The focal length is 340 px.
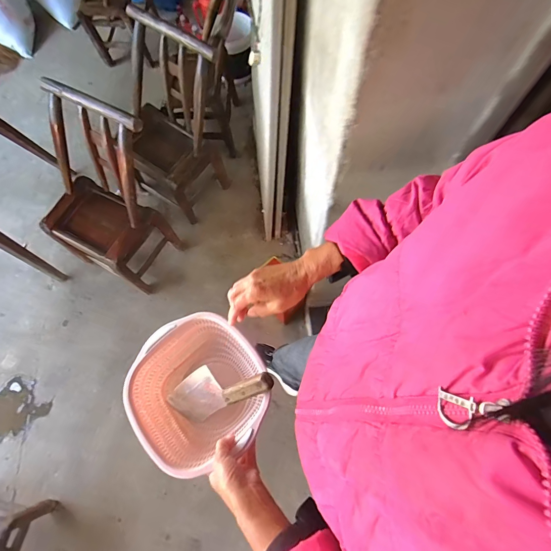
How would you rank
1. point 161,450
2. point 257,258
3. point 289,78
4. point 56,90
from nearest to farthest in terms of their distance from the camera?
point 161,450 < point 289,78 < point 56,90 < point 257,258

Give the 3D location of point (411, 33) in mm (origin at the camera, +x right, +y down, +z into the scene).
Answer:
(158, -282, 394)

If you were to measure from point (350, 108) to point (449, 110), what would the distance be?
15.4 centimetres

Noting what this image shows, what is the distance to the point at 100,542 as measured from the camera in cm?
131.3

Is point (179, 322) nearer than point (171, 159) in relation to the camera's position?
Yes

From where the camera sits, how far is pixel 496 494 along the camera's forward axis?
154mm

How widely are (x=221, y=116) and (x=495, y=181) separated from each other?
68.51 inches

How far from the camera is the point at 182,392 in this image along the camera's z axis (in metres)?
0.622

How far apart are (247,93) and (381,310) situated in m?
2.413

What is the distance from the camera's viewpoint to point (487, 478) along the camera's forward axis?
0.158 metres

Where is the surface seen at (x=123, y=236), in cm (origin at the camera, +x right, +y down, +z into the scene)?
(-60.7, -15.4, 134.7)

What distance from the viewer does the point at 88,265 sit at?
5.683 ft

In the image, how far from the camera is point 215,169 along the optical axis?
1789mm

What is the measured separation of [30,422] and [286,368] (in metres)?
1.324

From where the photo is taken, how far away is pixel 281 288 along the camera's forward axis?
0.479 metres

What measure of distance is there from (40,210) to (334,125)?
193.7cm

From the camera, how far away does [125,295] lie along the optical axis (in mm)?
1667

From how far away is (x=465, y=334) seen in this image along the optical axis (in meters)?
0.193

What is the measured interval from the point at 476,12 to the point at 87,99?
47.15 inches

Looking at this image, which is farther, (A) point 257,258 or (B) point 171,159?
(A) point 257,258

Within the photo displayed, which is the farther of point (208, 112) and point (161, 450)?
point (208, 112)

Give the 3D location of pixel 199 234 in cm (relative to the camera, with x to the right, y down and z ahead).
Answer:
(-41.7, -22.6, 185.2)

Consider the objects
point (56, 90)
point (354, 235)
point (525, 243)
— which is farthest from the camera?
point (56, 90)
